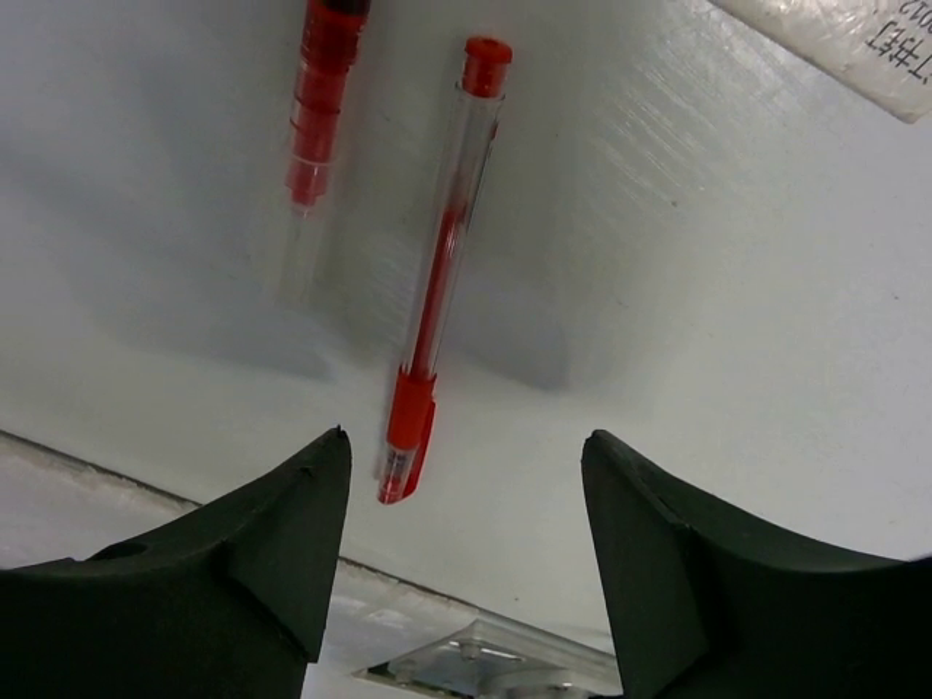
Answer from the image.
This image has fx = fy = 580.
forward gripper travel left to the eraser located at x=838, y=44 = 8 millimeters
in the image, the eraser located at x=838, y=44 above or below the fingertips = above
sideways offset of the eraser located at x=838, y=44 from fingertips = 56 millimeters to the right
